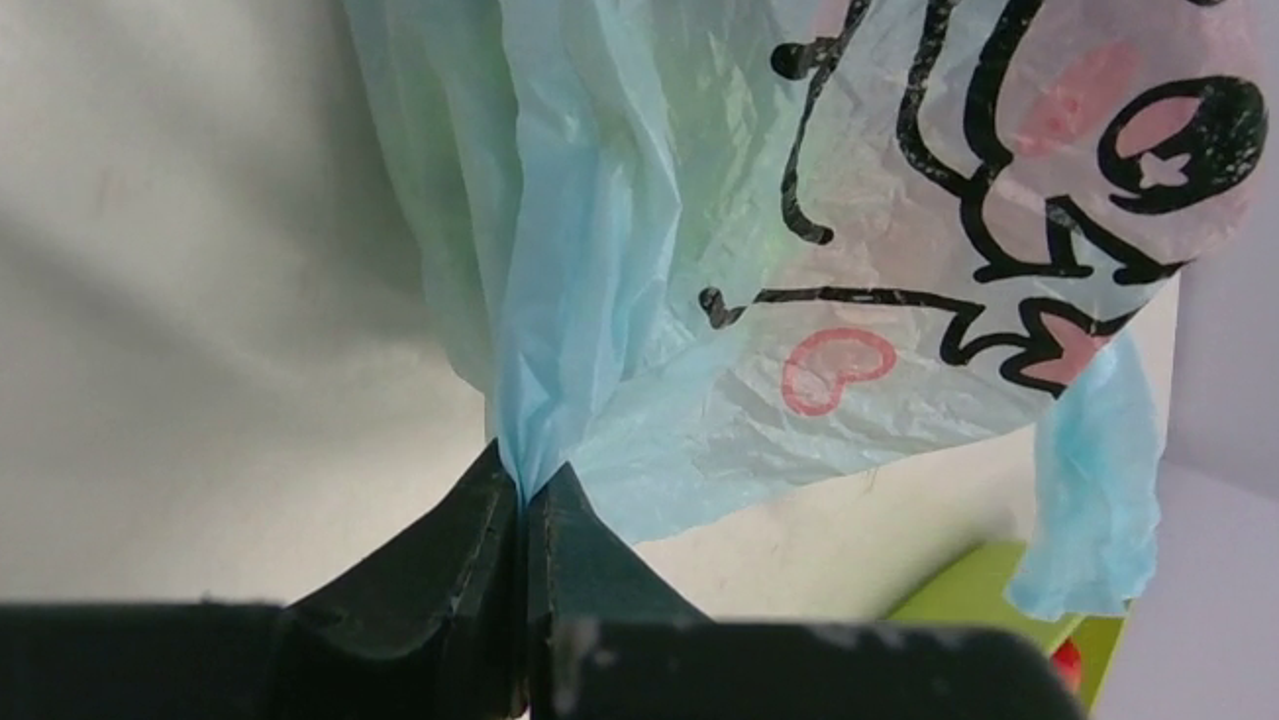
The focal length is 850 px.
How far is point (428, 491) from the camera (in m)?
0.218
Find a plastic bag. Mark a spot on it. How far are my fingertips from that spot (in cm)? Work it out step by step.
Where the fingertips would meet: pixel (528, 460), depth ≈ 14.9 cm
Plastic bag: pixel (824, 132), depth ≈ 13.3 cm
Forward = object depth - fingertip depth = 13.3 - 14.9 = -1.6 cm
Right of the fingertips ≈ 4.7 cm
Down from the fingertips ≈ -5.3 cm
Total distance = sqrt(forward^2 + right^2 + down^2) = sqrt((-1.6)^2 + 4.7^2 + (-5.3)^2) = 7.3 cm
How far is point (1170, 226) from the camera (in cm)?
13.2
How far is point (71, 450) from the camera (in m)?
0.156
